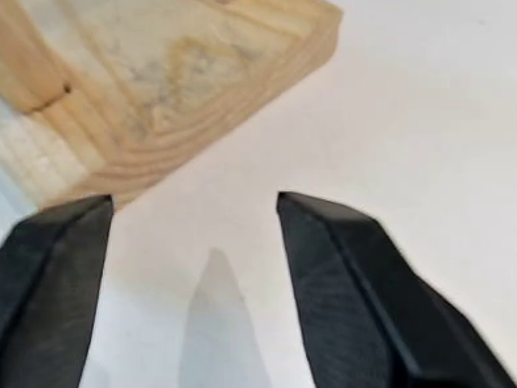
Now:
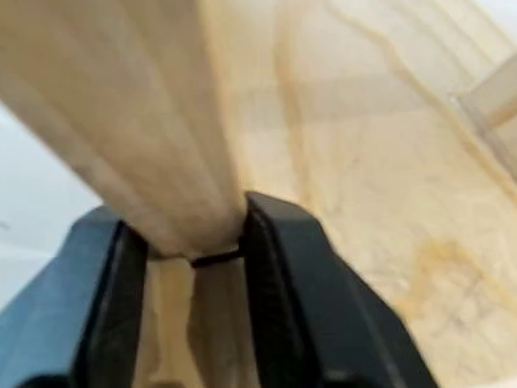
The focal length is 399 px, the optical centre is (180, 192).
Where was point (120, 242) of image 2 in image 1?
on the gripper
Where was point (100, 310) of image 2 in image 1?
on the gripper
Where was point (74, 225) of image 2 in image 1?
on the gripper
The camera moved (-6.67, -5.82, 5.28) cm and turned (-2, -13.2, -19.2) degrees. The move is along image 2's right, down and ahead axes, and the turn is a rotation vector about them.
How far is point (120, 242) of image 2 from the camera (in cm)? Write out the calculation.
Match in image 1: it moves with the camera, so can't triangulate
Depth ≈ 6.9 cm
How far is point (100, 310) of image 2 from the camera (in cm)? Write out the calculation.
Match in image 1: it moves with the camera, so can't triangulate
Depth ≈ 6.0 cm
